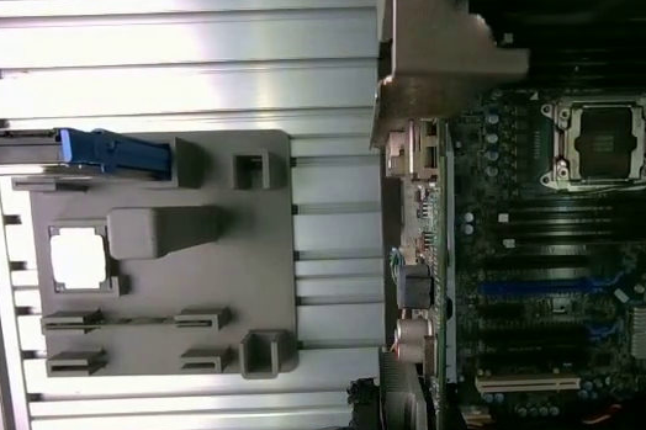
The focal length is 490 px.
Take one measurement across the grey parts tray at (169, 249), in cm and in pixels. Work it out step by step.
True size ≈ 21.4 cm
Edge pixels: (39, 262), (292, 252)
Apparent size = sqrt((292 - 39)^2 + (262 - 252)^2) = 253 px
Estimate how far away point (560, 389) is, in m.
0.41
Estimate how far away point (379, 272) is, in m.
0.42
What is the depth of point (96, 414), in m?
0.43
